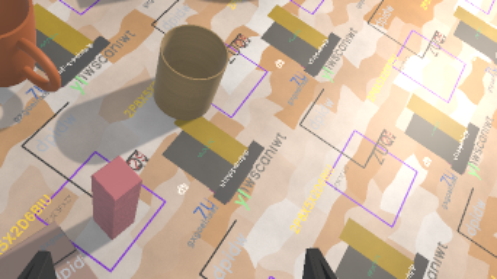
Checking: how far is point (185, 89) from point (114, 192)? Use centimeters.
~14.1 cm.
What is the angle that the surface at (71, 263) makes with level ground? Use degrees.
~0 degrees.
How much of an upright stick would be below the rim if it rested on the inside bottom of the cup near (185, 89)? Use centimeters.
~6.7 cm.
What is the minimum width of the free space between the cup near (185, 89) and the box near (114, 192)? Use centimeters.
~10.6 cm.
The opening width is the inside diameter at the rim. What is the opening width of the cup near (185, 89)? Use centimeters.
~6.1 cm.
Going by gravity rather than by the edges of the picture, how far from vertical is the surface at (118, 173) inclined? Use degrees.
~90 degrees.
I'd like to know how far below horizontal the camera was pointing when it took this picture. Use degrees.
~56 degrees.
